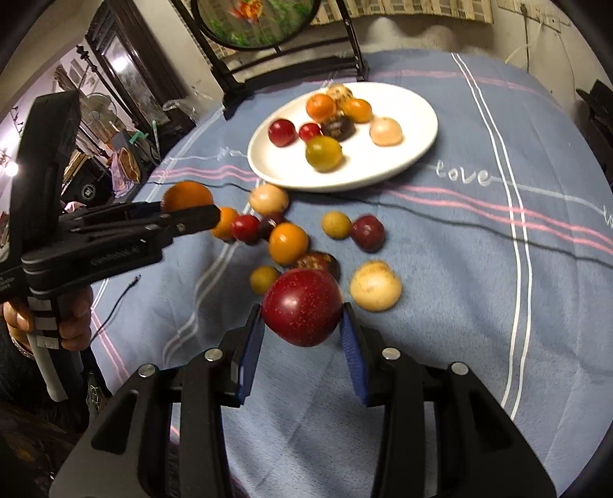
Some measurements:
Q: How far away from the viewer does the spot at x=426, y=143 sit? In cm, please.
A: 20.2 centimetres
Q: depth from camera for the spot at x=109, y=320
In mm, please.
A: 288 millimetres
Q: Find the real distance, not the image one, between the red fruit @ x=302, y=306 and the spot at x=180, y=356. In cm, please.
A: 19.3 centimetres
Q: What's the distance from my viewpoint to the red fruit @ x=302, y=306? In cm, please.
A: 9.9 centimetres
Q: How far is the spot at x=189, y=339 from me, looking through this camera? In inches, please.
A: 8.6 inches
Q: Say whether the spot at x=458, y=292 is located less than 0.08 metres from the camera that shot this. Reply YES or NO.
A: NO
